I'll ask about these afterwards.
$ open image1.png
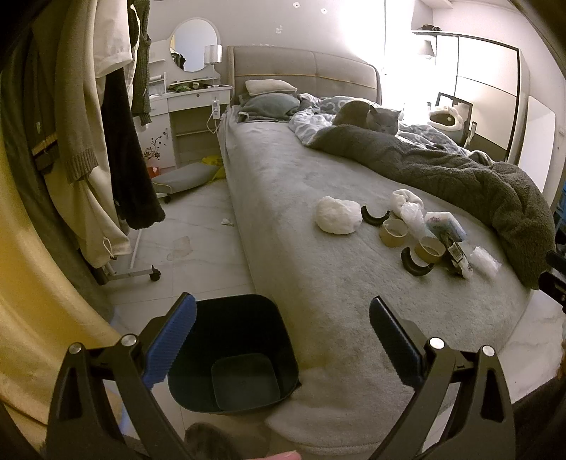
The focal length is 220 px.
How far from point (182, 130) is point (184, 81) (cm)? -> 43 centimeters
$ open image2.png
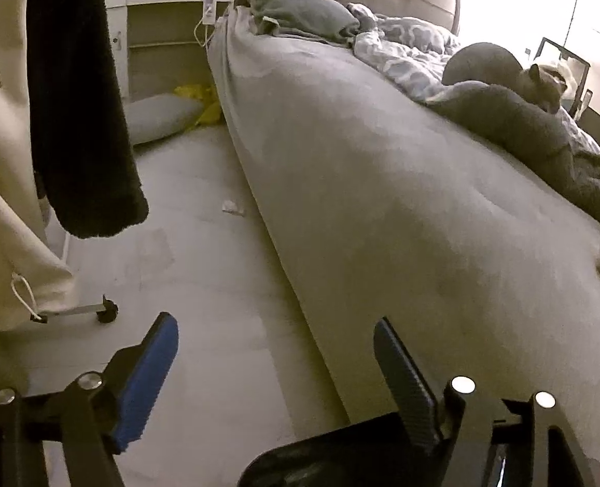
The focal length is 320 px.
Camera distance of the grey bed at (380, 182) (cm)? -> 38 centimeters
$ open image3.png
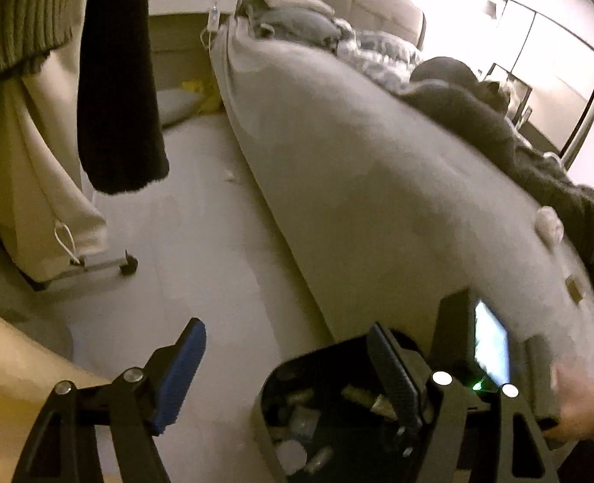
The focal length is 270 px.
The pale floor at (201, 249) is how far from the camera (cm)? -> 65 centimeters
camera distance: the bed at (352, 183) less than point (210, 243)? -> yep
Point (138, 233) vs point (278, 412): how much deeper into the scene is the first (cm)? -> 20 centimeters
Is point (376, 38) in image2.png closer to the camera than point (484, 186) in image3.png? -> nope
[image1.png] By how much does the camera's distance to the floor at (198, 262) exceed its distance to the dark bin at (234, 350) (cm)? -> 33 centimeters
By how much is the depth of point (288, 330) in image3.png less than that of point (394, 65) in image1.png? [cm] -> 110 centimeters
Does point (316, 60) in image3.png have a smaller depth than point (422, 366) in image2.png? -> nope
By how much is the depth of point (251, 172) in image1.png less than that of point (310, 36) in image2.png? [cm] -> 28 centimeters
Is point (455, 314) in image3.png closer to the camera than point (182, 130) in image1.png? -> yep
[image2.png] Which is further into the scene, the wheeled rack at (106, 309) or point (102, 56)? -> the wheeled rack at (106, 309)
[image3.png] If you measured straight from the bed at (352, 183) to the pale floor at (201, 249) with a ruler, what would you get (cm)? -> 43 centimeters
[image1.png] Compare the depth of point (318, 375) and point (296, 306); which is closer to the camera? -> point (318, 375)
